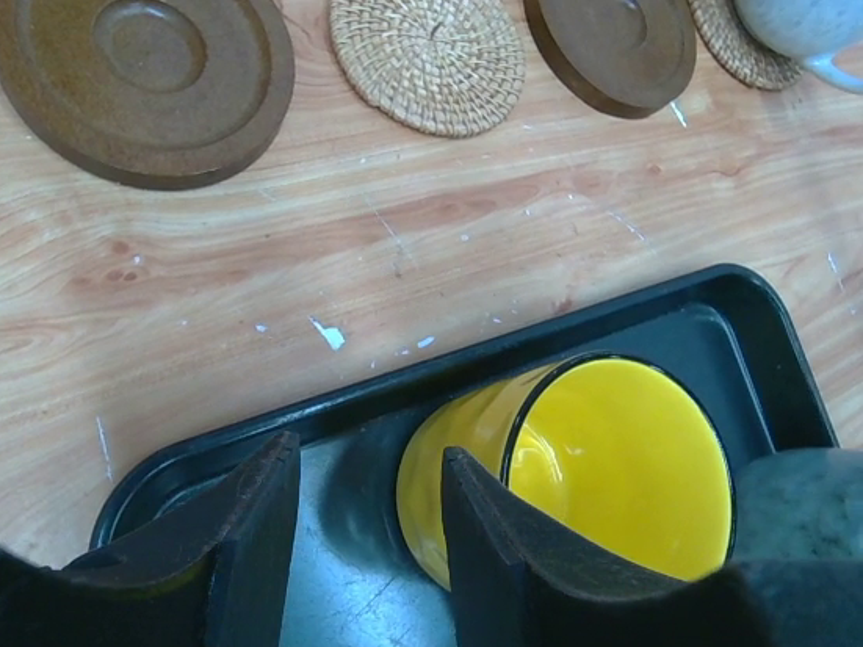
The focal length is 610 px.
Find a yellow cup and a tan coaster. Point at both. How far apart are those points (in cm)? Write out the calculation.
Yellow cup: at (597, 467), depth ≈ 24.1 cm
Tan coaster: at (730, 44), depth ≈ 36.4 cm
Difference across the image ≈ 26.8 cm
Depth difference = 36.4 - 24.1 = 12.3 cm
Straight-line distance = sqrt(difference across the image^2 + depth difference^2) = sqrt(26.8^2 + 12.3^2) = 29.5 cm
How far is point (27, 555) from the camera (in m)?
0.20
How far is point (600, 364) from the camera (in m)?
0.18
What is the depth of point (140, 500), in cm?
19.4
